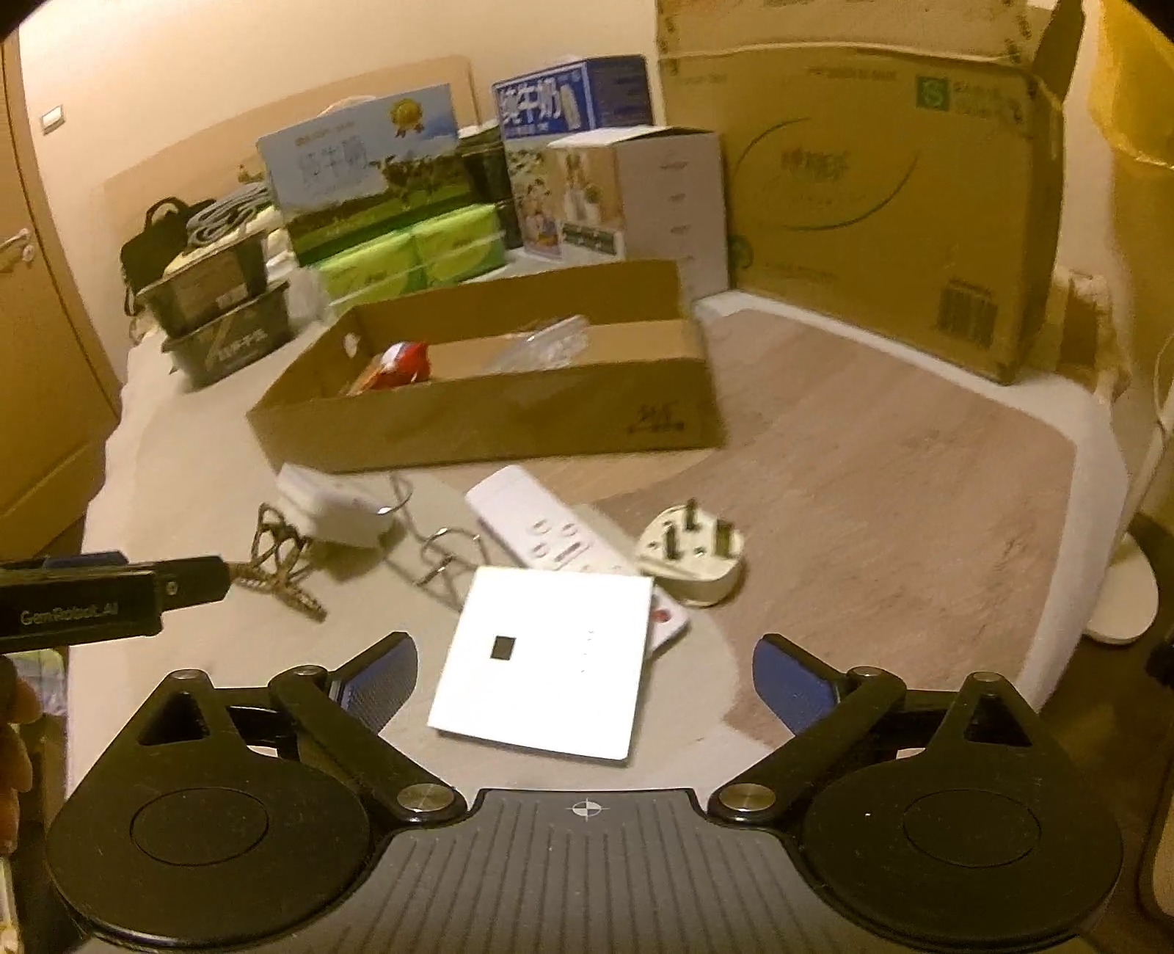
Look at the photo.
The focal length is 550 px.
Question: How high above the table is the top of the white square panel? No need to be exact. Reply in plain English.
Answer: It reaches 2 cm.

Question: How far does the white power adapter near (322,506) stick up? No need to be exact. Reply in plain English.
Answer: Its top is 6 cm up.

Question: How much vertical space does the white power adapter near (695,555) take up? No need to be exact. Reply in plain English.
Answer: It stands 3 cm high.

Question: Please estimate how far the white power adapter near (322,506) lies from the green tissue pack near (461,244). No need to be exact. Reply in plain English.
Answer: That's roughly 53 cm.

